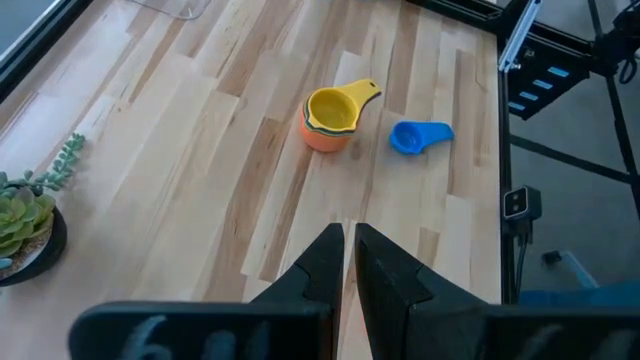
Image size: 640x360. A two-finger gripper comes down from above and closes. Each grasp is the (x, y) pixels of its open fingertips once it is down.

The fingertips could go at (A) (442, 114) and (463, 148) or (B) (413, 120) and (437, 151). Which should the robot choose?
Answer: B

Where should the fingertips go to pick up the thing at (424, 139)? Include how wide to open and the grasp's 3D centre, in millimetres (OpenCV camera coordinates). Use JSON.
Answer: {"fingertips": [[399, 120], [427, 157]], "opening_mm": 78, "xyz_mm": [151, -74, 536]}

